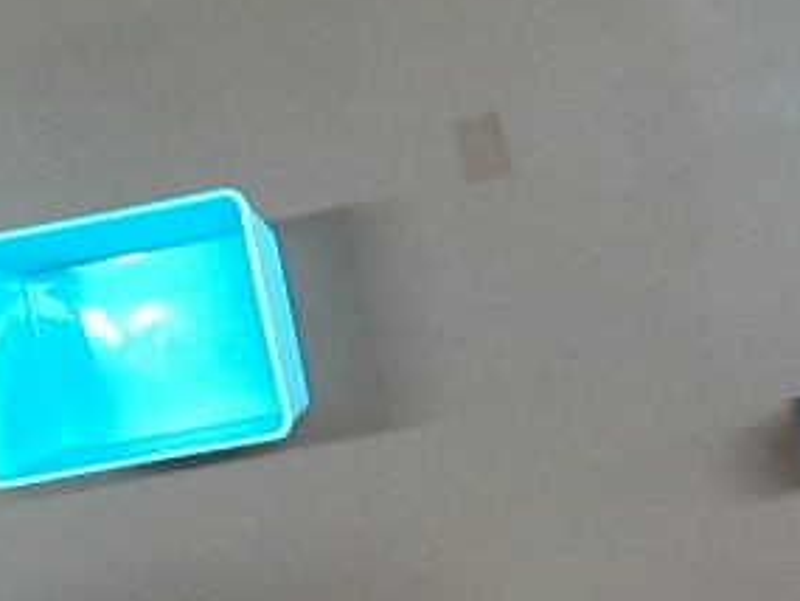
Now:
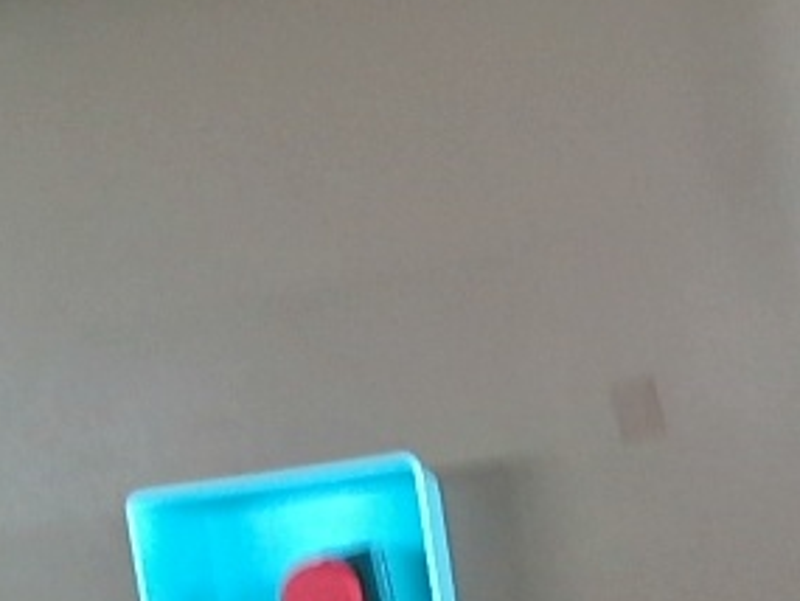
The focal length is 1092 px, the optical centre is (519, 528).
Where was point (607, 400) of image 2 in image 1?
[449, 135]
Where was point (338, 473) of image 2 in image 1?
[157, 211]
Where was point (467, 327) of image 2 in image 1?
[295, 58]
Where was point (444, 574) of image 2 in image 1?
[284, 327]
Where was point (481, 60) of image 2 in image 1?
out of view
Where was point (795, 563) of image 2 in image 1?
[651, 303]
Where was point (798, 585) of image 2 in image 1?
[654, 326]
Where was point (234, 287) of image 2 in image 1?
[35, 21]
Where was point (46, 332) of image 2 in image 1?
out of view
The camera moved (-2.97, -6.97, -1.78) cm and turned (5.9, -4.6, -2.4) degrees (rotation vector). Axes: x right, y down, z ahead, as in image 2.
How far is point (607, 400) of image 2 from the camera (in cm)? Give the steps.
Same point in image 1: (449, 135)
Lens distortion: small
Without the rotation = (449, 135) rotated by (-5.9, 4.6, 2.4) degrees = (551, 258)
Disparity in y = 258 − 400 = -142 px
Pixels from centre = 258 − 528 = -270 px
Depth = (focal length × move down − pixels from centre × move ahead) / disparity = (1092 × (-6.97) − (-270) × (-1.78)) / (-142) = (-7611.24 − 480.6) / (-142) = -8091.84 / (-142) = 57.0 cm
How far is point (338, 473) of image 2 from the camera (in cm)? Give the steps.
Same point in image 1: (157, 211)
Lens distortion: small
Without the rotation = (157, 211) rotated by (-5.9, 4.6, 2.4) degrees = (270, 323)
Disparity in y = 323 − 473 = -150 px
Pixels from centre = 323 − 528 = -205 px
Depth = (focal length × move down − pixels from centre × move ahead) / disparity = (1092 × (-6.97) − (-205) × (-1.78)) / (-150) = (-7611.24 − 364.9) / (-150) = -7976.14 / (-150) = 53.2 cm
